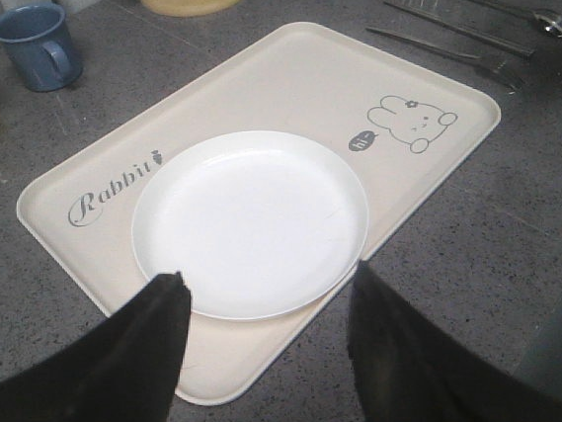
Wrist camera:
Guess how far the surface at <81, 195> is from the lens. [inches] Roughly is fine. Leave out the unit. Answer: 17
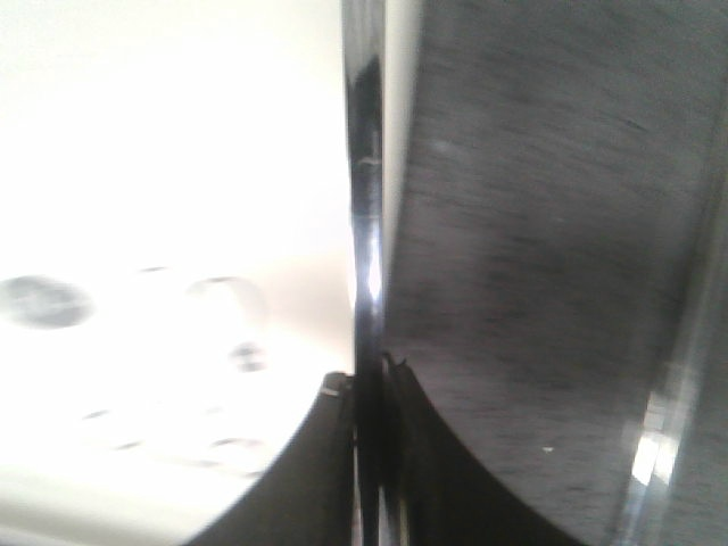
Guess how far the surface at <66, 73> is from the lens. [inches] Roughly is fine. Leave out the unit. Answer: 7
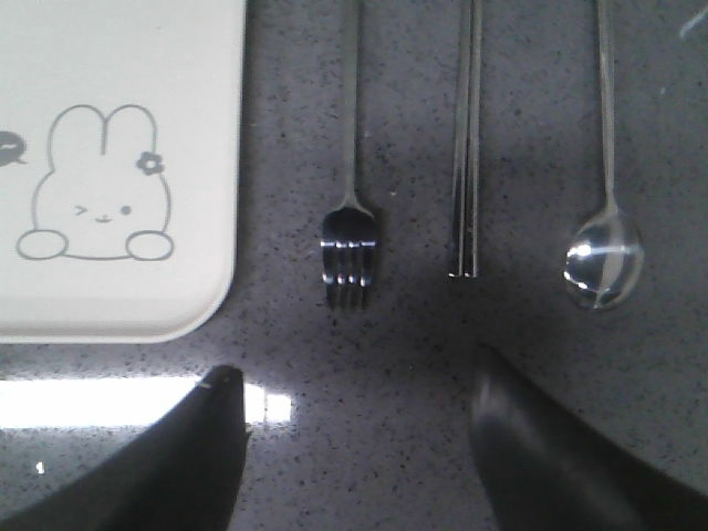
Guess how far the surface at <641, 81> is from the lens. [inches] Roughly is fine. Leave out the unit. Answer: 11
